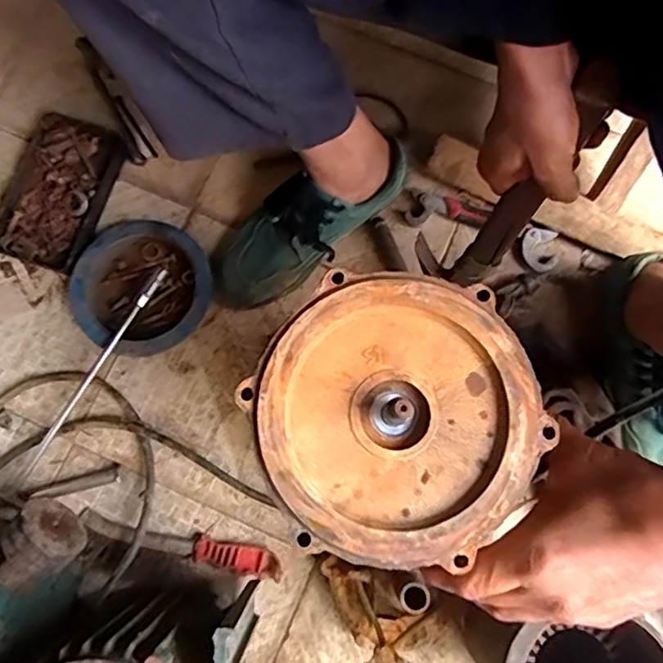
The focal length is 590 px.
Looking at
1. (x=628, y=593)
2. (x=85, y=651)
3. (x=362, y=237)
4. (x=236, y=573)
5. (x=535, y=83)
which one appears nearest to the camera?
(x=628, y=593)

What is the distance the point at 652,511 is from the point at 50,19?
881mm

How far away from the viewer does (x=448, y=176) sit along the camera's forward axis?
27.53 inches

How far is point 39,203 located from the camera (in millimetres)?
697

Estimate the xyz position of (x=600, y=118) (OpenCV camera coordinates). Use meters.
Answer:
(0.189, -0.150, 0.413)

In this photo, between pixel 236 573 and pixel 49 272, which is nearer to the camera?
pixel 236 573

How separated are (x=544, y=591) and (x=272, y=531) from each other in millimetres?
403

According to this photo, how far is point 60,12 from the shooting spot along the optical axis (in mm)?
786

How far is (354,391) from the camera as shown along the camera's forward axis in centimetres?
31.1

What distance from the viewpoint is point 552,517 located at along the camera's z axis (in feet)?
0.963

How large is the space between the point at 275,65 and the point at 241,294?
0.286 meters

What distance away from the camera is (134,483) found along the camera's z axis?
0.654 m

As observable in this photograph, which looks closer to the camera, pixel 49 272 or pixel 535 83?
pixel 535 83

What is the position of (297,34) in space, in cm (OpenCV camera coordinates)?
(-2.5, -22.0, 43.5)

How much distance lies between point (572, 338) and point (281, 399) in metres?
0.457

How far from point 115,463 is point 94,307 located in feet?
0.591

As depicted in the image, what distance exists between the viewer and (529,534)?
11.60 inches

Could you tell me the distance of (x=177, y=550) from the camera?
62.7 centimetres

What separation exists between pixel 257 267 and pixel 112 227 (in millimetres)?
182

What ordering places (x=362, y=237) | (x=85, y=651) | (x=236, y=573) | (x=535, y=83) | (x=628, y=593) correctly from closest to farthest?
(x=628, y=593) < (x=535, y=83) < (x=85, y=651) < (x=236, y=573) < (x=362, y=237)

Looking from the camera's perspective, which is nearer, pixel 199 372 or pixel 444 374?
pixel 444 374

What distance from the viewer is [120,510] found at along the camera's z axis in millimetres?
655

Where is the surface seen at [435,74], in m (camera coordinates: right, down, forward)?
(0.133, -0.331, 0.757)
